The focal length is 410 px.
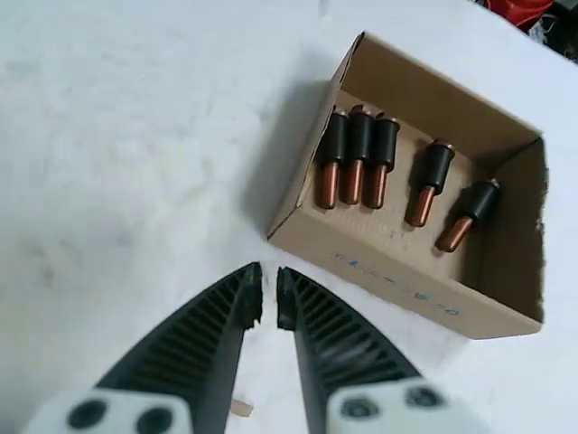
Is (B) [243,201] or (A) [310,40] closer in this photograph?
(B) [243,201]

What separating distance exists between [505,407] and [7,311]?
0.272 m

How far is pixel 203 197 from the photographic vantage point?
0.770 ft

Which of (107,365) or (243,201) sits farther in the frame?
(243,201)

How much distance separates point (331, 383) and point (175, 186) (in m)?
0.174

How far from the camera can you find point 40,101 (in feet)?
0.743

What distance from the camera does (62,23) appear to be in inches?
9.92

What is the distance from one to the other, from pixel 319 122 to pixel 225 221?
3.42 inches

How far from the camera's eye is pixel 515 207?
0.282 meters

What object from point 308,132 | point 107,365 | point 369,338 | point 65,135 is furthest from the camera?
point 308,132

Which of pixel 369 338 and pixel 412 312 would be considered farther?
pixel 412 312

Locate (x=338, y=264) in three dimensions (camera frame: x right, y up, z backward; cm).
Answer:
(2.2, -2.6, -22.9)

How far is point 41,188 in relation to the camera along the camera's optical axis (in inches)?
8.18

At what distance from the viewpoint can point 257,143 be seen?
0.862ft

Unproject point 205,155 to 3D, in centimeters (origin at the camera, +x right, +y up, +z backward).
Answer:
(-5.6, 3.7, -24.6)

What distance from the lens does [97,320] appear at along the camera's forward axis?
0.192 metres

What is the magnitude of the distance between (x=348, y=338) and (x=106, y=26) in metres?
0.260

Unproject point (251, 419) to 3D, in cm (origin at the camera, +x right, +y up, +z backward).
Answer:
(-2.3, -9.7, -19.7)

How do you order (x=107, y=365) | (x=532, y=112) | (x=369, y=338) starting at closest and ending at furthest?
(x=369, y=338), (x=107, y=365), (x=532, y=112)

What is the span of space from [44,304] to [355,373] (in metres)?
0.162

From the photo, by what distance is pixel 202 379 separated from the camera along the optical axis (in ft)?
0.281

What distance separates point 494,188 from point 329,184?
0.420 feet

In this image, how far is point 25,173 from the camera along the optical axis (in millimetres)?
208
